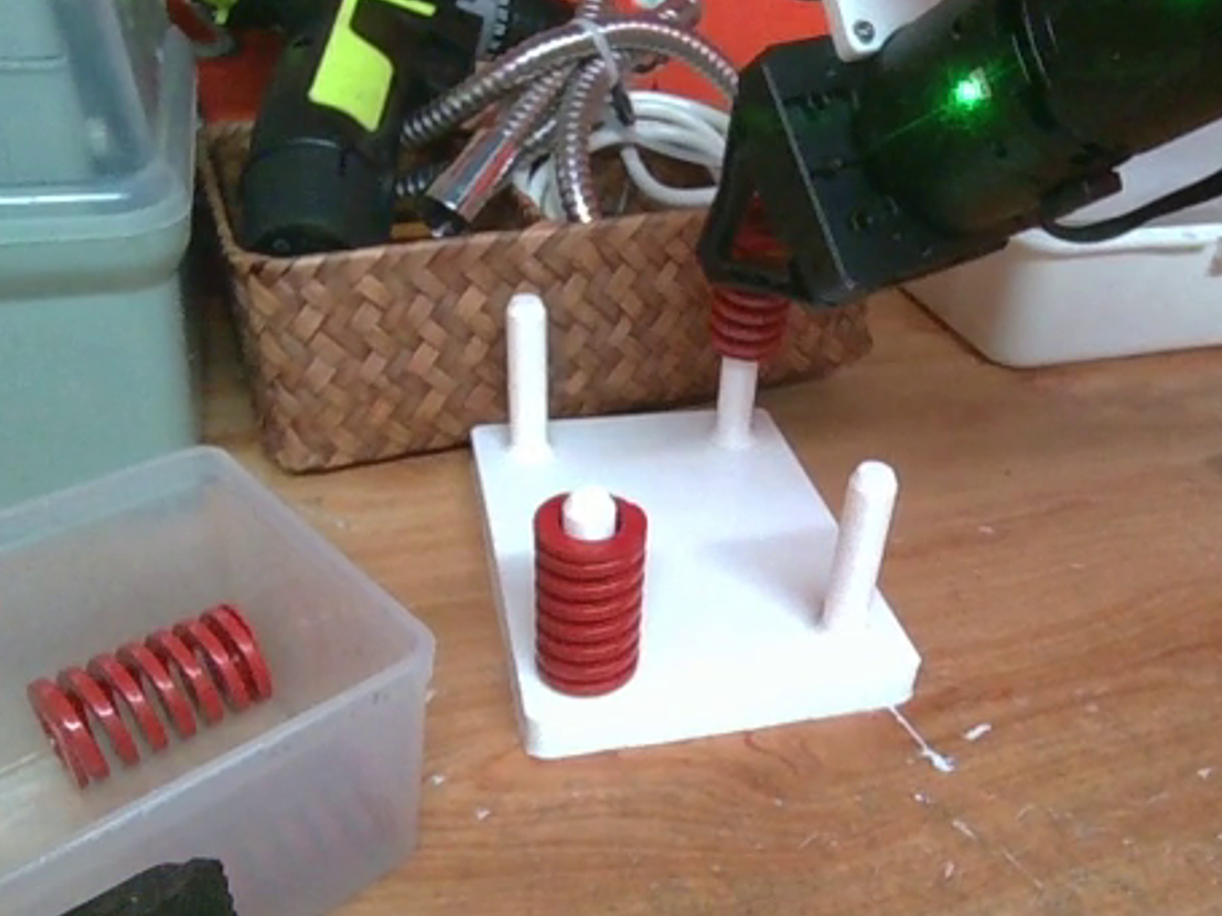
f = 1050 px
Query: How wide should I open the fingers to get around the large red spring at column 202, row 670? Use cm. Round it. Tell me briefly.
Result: 3 cm wide.
